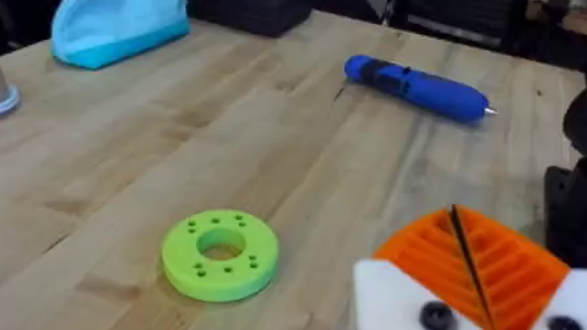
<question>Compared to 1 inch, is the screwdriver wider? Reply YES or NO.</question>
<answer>YES</answer>
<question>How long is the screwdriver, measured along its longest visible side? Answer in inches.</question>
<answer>~8.2 inches</answer>
